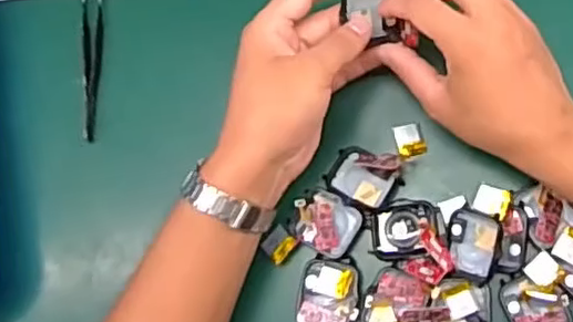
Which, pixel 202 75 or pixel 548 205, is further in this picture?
pixel 202 75

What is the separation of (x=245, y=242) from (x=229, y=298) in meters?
0.04

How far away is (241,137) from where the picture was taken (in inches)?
16.01

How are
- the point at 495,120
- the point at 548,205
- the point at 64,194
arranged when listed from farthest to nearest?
the point at 64,194 → the point at 548,205 → the point at 495,120

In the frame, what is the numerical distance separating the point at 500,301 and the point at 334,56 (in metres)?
0.19

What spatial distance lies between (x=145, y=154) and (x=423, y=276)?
0.22m

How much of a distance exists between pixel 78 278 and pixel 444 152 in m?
0.26

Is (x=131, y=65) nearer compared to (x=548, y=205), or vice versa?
(x=548, y=205)

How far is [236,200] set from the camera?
16.11 inches

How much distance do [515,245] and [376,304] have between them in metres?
0.10

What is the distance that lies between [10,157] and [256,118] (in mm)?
195

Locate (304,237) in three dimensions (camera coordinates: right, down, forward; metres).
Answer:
(0.013, 0.050, 0.460)

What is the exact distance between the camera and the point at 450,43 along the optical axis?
14.98 inches

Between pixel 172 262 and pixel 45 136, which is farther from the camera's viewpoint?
pixel 45 136

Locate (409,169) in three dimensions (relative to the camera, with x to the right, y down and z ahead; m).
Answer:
(0.084, 0.006, 0.464)

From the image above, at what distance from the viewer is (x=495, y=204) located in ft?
1.37

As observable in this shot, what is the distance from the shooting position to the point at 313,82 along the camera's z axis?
0.40 m

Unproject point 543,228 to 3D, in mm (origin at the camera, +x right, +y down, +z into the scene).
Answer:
(164, 44, 421)

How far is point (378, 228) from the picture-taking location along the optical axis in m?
0.45

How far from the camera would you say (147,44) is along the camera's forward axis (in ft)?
1.75

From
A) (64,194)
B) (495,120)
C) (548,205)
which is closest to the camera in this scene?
(495,120)

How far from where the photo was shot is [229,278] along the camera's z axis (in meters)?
0.42

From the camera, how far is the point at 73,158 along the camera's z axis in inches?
20.48
